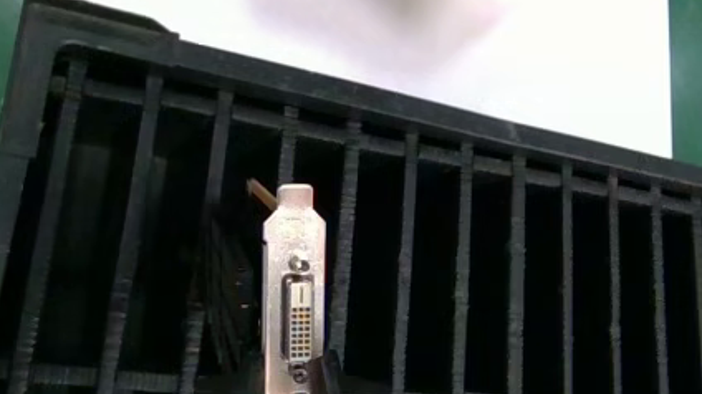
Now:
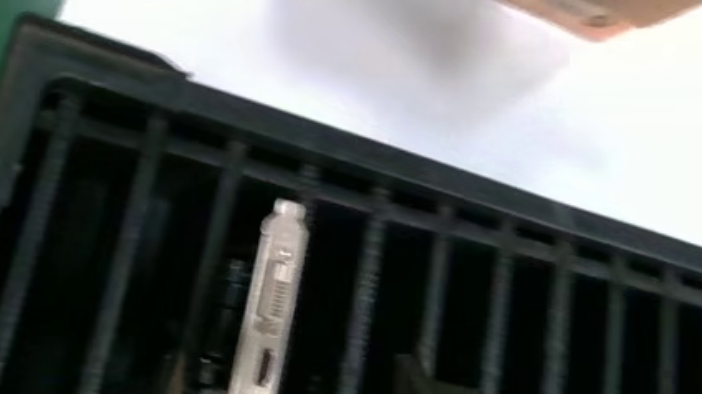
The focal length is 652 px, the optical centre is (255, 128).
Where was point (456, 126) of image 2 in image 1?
[419, 71]
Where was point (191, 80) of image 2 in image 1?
[180, 39]
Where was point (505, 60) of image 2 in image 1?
[460, 7]
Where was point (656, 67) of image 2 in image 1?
[598, 3]
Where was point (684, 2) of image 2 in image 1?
out of view
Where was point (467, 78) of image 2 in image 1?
[426, 27]
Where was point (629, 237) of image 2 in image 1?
[572, 147]
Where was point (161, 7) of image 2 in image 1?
out of view
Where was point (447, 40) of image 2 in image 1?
out of view
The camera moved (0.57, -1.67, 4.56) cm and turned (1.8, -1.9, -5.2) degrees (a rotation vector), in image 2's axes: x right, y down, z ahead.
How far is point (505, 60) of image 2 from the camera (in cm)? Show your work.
Match in image 1: (460, 7)
Lens distortion: small
With the camera's turn undone = (460, 7) rotated by (-1.8, 1.9, 5.2) degrees = (492, 47)
Parallax in x = 492 - 505 = -13 px
Pixels from centre = 492 - 255 = 237 px
Depth = (focal length * move right - pixels from centre * move ahead) / parallax = (652 * 0.57 - 237 * 4.56) / (-13) = (371.64 - 1080.72) / (-13) = -709.08 / (-13) = 54.5 cm
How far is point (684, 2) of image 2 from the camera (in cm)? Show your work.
Match in image 1: out of view, so can't triangulate
Depth by eye ≈ 48.1 cm
